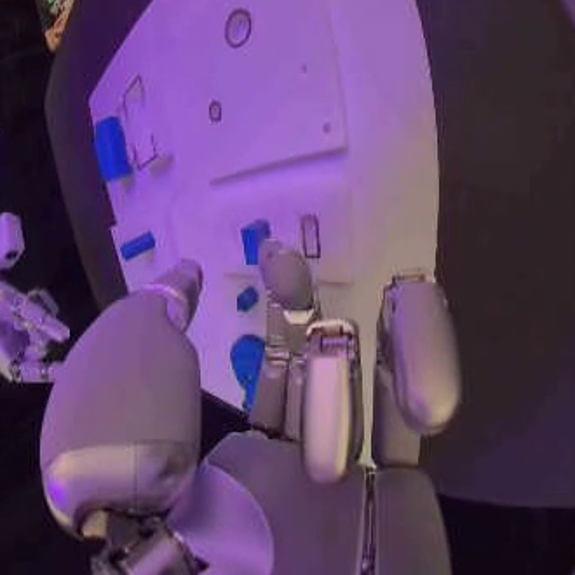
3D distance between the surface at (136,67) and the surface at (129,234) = 0.176 m
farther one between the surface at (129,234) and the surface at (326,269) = the surface at (129,234)
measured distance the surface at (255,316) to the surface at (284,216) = 0.087 m
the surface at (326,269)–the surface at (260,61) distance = 0.121 m
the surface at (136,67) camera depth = 0.178 m
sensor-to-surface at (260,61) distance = 0.132 m
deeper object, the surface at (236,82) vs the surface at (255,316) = the surface at (255,316)
